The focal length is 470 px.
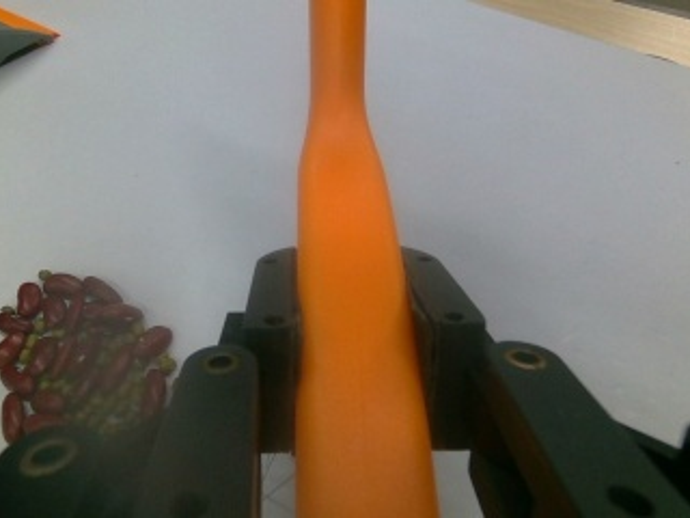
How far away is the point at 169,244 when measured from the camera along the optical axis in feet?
0.584

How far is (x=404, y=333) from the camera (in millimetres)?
83

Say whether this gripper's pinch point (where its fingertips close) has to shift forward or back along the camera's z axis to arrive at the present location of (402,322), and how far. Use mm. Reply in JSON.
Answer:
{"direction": "back", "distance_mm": 28}

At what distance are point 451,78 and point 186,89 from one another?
139mm

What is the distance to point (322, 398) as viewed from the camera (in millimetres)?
75

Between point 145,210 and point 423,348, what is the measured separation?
14.8cm

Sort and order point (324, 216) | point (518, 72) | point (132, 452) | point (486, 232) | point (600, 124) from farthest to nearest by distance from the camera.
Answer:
1. point (518, 72)
2. point (600, 124)
3. point (486, 232)
4. point (324, 216)
5. point (132, 452)

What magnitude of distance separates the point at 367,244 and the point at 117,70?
0.740 ft

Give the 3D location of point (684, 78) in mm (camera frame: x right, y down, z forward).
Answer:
(176, -94, 260)

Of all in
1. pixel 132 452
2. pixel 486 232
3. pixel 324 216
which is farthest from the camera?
pixel 486 232

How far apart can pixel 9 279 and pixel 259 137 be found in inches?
4.73

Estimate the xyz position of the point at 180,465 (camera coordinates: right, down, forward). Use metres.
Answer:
(-0.018, 0.023, 0.050)

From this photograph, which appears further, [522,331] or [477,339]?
[522,331]

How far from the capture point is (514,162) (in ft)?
0.706

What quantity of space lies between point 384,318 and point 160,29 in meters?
0.264

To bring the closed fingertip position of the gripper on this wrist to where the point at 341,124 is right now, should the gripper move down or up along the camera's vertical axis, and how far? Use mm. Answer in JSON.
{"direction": "up", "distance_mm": 41}

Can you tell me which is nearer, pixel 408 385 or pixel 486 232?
pixel 408 385

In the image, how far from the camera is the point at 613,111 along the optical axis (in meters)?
0.241

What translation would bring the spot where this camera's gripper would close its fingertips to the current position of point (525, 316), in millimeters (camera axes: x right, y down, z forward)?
(64, 12, 57)

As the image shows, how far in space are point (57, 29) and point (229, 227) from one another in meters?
0.197

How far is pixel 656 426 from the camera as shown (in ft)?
0.489

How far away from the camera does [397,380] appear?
0.253 ft

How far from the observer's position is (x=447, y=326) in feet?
0.252

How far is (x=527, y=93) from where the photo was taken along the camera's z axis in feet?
0.807

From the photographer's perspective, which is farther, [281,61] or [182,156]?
[281,61]

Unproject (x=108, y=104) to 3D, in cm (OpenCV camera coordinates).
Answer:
(-12.0, -7.8, 22.6)

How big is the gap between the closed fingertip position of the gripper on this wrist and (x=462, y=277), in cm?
8.0
